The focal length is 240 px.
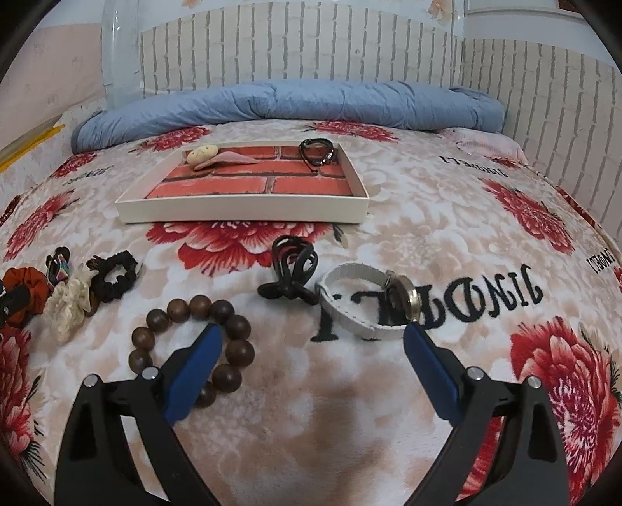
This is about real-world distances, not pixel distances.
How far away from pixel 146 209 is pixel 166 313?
0.166 metres

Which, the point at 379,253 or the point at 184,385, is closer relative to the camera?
the point at 184,385

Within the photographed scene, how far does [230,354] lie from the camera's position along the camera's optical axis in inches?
5.31

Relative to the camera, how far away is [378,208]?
0.312 meters

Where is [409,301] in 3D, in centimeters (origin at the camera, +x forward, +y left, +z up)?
(15.7, -6.9, -3.2)

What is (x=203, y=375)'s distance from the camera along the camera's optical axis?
0.282 ft

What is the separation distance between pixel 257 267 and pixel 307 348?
95 mm

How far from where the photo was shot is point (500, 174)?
1.762 feet

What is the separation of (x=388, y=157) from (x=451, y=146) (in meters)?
0.447

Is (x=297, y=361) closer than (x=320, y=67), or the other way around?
(x=297, y=361)

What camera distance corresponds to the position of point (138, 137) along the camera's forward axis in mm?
681

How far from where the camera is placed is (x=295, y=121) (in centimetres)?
72.7

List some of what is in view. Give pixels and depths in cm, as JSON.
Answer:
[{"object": "rolled blue quilt", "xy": [288, 103], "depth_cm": 71.3}, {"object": "floral bedspread", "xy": [408, 202], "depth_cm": 32.1}]

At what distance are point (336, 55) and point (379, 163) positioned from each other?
3.169 ft

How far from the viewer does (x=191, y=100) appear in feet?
2.224

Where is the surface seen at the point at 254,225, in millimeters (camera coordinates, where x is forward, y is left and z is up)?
(273, 68, 35)

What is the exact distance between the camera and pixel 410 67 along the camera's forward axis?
3.068 ft

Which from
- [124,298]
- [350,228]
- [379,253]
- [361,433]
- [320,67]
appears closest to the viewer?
[361,433]
